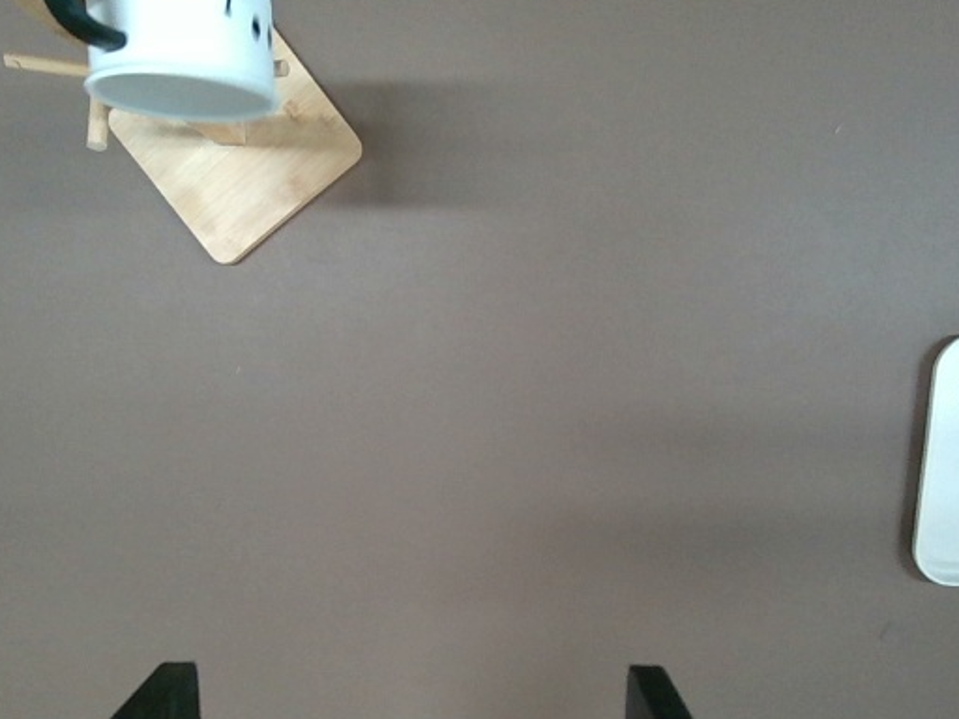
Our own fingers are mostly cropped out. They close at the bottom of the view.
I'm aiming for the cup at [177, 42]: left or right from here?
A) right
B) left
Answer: B
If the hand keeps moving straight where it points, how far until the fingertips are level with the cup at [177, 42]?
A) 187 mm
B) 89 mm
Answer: A
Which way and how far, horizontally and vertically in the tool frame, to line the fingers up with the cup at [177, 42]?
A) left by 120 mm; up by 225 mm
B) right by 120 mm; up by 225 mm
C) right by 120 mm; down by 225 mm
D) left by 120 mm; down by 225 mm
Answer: A
